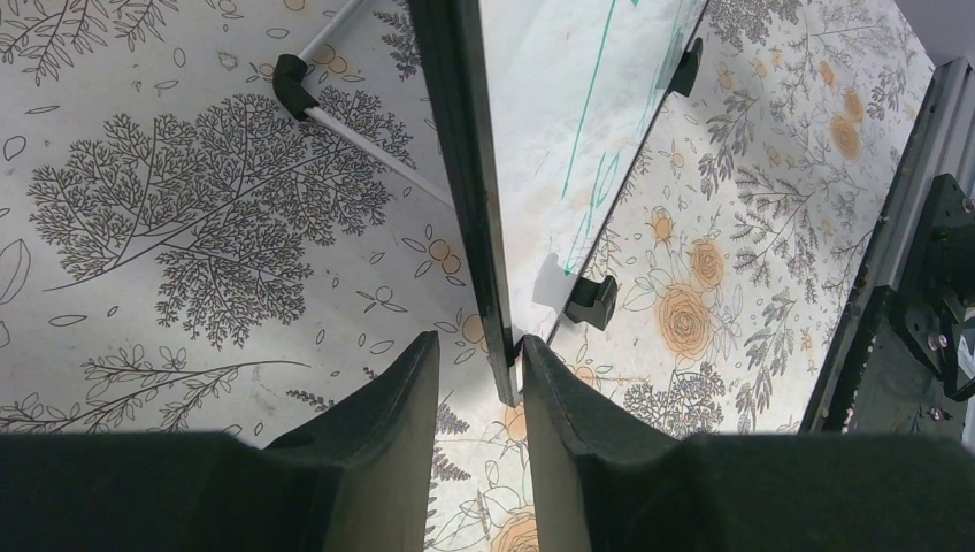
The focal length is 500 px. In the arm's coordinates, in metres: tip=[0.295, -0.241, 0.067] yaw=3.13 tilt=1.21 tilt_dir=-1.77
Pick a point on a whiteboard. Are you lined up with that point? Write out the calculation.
Whiteboard: pixel (580, 56)
Going straight down, the gripper lands at: (482, 343)
Offset right in the picture ≈ -0.017 m (as if seen from straight overhead; perspective puts the point's pixel right of the landing spot)
Offset up in the picture ≈ 0.039 m
Picture right, in the arm's axes = (cos(yaw), sin(yaw)) = (cos(3.13), sin(3.13)) = (-1.000, 0.012)
Picture up, in the arm's axes = (-sin(yaw), cos(yaw)) = (-0.012, -1.000)
Move = offset right × picture right + offset up × picture up = -0.017 × (-1.000, 0.012) + 0.039 × (-0.012, -1.000) = (0.017, -0.039) m
Target = tip + move = (0.295, -0.241) + (0.017, -0.039) = (0.312, -0.280) m
Distance to move = √(0.017² + (-0.039)²) = 0.043 m
Lined up (within 0.02 m)? 0.043 ≥ 0.02, so no
